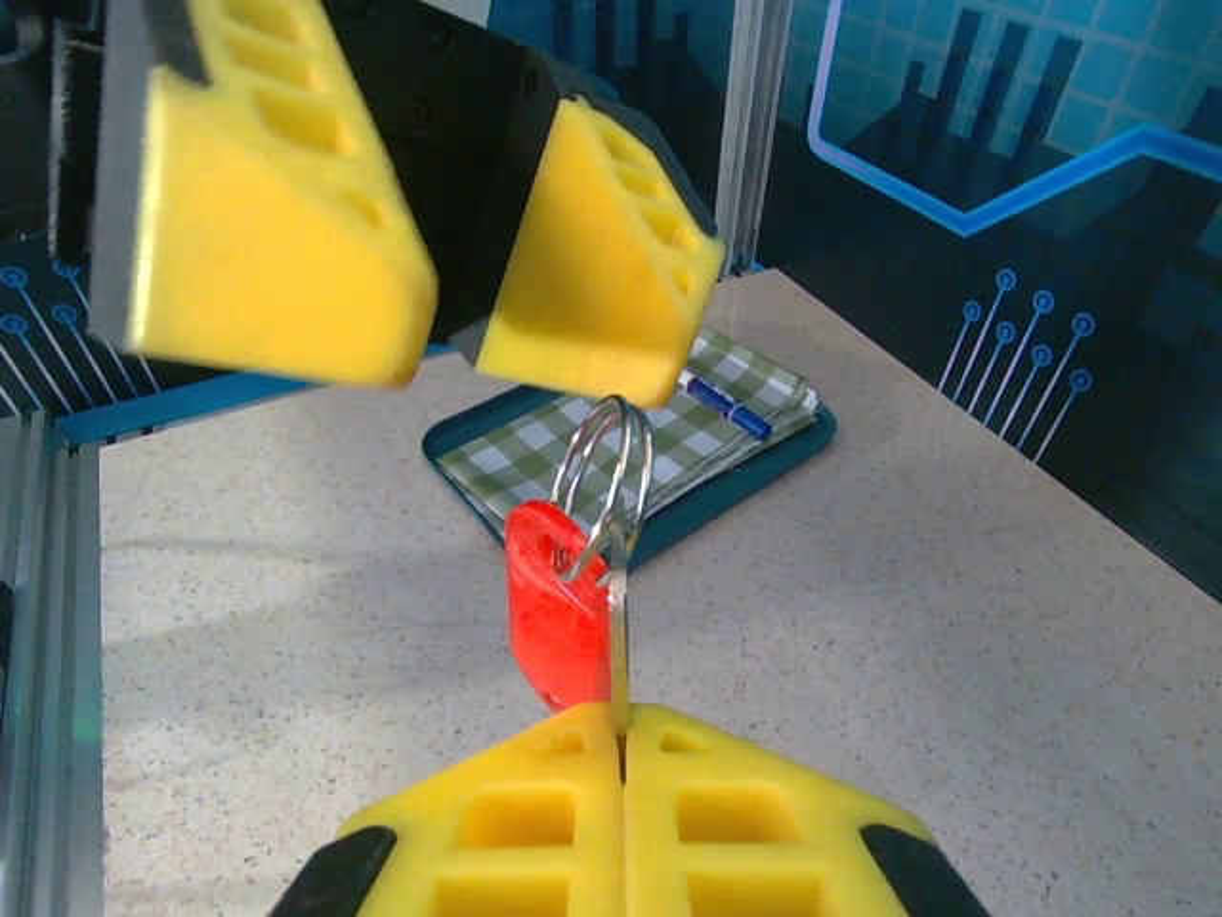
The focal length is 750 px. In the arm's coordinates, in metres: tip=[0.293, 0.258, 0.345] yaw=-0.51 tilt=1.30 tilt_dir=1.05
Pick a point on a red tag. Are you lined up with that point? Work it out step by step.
Red tag: at (558, 619)
Where the gripper would land if it went straight down: (624, 743)
Gap right in the picture: about -0.009 m
Gap up in the picture: about 0.016 m
Picture right, in the arm's axes = (cos(yaw), sin(yaw)) = (cos(-0.51), sin(-0.51)) = (0.873, -0.488)
Picture up, in the arm's axes = (-sin(yaw), cos(yaw)) = (0.488, 0.873)
Move = gap right * picture right + gap up * picture up = -0.009 * (0.873, -0.488) + 0.016 * (0.488, 0.873) = (0.000, 0.018) m
New position = tip + move = (0.293, 0.258) + (0.000, 0.018) = (0.293, 0.276) m
Length of the move = sqrt(0.000^2 + 0.018^2) = 0.018 m
Lined up (within 0.02 m)? 0.018 < 0.02, so yes
